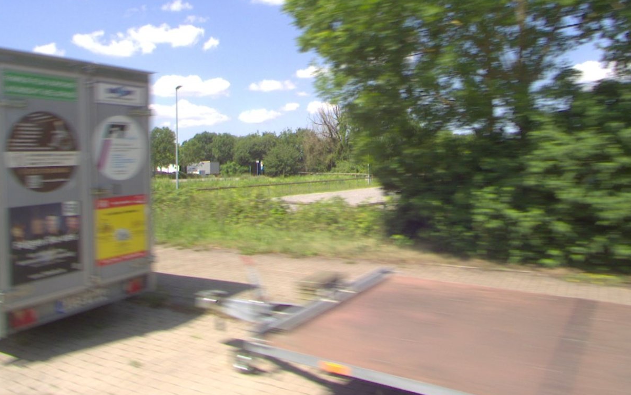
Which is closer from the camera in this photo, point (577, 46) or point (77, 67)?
point (77, 67)

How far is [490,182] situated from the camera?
25.8 feet

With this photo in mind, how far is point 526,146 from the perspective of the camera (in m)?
8.08

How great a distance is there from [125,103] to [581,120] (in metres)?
5.88

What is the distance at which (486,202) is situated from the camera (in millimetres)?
6725

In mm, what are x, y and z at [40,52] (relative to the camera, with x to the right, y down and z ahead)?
(-2167, -1098, 3986)

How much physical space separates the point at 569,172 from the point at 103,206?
5.47m

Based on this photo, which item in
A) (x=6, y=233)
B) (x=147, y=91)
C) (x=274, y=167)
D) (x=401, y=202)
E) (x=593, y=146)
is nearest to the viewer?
(x=6, y=233)

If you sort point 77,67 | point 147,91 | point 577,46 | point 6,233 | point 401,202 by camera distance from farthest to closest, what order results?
point 577,46, point 401,202, point 147,91, point 77,67, point 6,233

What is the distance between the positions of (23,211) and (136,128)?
134 cm

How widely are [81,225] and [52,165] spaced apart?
0.57 metres

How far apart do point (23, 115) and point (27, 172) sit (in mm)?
431

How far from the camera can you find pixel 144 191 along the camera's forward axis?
202 inches

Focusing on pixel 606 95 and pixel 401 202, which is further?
pixel 401 202

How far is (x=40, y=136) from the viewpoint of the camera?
4139 mm

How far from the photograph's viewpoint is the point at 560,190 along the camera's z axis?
6554 millimetres

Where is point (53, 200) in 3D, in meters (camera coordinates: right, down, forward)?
(-2.18, 0.02, 4.27)

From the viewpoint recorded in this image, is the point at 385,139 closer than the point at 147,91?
No

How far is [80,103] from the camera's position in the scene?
441 cm

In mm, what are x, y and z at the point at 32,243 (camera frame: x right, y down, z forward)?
(-2283, 349, 4133)

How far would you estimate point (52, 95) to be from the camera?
166 inches

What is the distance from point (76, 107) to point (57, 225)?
3.24ft

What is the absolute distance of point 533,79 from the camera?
8179 mm
